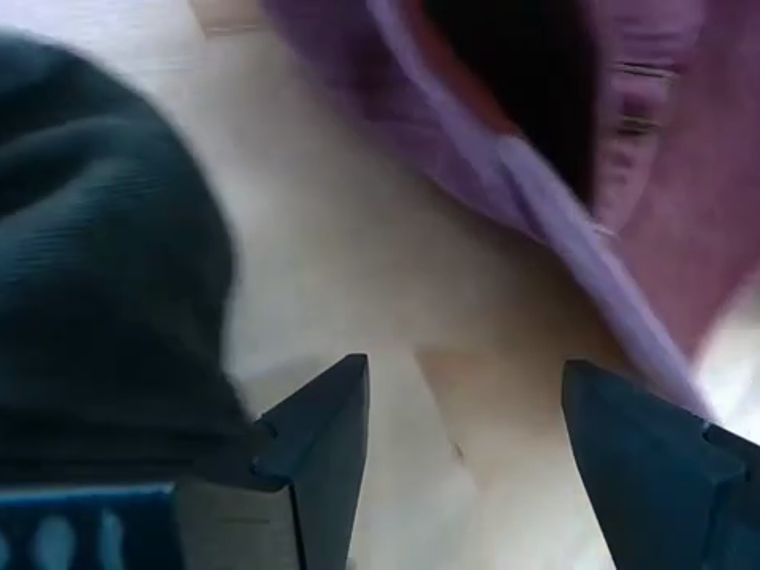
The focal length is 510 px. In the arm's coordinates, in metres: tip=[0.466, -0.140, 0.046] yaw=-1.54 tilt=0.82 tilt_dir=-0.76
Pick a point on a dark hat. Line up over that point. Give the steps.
Dark hat: at (57, 271)
Spot straight below the gripper: (407, 381)
Offset right in the picture ≈ -0.073 m
Offset up in the picture ≈ 0.018 m
Picture right, in the arm's axes = (cos(yaw), sin(yaw)) = (cos(-1.54), sin(-1.54)) = (0.031, -1.000)
Picture up, in the arm's axes = (-sin(yaw), cos(yaw)) = (1.000, 0.031)
Move = offset right × picture right + offset up × picture up = -0.073 × (0.031, -1.000) + 0.018 × (1.000, 0.031) = (0.016, 0.074) m
Target = tip + move = (0.466, -0.140) + (0.016, 0.074) = (0.482, -0.066) m
Length of the move = √(0.016² + 0.074²) = 0.076 m
Lined up before the move (within 0.02 m)? 0.076 ≥ 0.02, so no
